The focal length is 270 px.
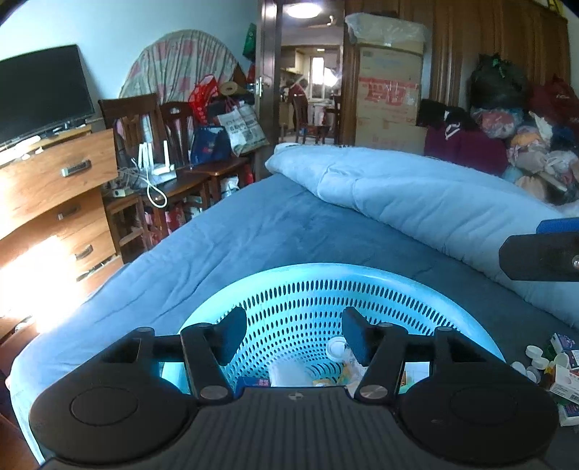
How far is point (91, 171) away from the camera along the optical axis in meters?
0.70

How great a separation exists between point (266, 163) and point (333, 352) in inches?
41.16

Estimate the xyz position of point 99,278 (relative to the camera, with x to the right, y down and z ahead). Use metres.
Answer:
(-0.885, 0.142, 0.968)

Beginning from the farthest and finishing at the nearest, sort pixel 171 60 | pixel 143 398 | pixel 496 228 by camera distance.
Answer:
1. pixel 171 60
2. pixel 496 228
3. pixel 143 398

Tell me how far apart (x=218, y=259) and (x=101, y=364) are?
53.2 cm

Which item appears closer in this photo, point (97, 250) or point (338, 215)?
point (338, 215)

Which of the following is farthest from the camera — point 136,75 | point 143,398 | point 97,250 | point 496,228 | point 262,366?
point 136,75

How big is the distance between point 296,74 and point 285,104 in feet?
2.79

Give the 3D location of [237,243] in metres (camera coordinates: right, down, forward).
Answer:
(-0.144, -0.006, 0.641)

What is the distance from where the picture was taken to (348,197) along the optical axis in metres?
0.79

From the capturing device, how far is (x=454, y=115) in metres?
1.32

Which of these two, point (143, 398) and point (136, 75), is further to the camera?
point (136, 75)

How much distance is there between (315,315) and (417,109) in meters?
1.54

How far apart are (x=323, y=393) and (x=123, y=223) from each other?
1.58 meters

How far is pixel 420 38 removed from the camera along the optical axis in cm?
116.1

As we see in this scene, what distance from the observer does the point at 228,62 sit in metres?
1.91

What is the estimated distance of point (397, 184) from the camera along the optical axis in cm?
67.3

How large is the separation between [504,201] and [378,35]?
1.39m

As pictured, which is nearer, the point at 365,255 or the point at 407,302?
the point at 407,302

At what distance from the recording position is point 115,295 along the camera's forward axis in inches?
17.30

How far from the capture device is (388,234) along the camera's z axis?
2.383 ft

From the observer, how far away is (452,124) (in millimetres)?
1302

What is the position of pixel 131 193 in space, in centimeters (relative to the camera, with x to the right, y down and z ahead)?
(-77.6, -25.0, 108.1)
